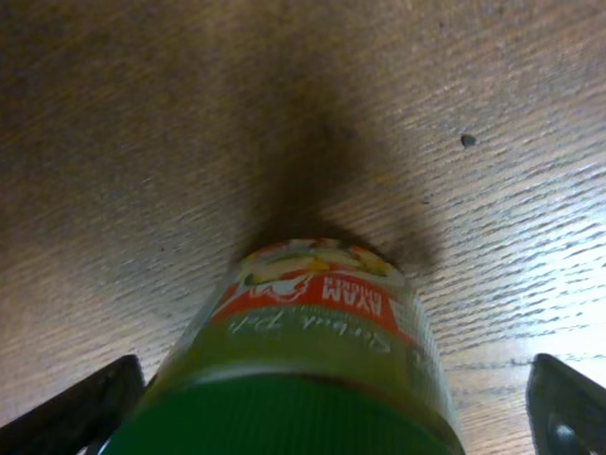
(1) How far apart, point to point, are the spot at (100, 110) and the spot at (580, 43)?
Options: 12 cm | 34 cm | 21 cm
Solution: 12 cm
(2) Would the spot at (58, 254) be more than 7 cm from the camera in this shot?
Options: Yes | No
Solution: Yes
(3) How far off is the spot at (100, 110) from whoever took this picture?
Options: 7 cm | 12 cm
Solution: 12 cm
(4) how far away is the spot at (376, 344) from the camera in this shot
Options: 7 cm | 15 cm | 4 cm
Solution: 7 cm
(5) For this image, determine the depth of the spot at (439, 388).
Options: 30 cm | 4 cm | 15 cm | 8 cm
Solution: 8 cm
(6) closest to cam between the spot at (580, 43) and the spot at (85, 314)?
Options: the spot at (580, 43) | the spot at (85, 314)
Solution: the spot at (580, 43)
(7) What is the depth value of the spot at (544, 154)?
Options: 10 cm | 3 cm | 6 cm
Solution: 10 cm
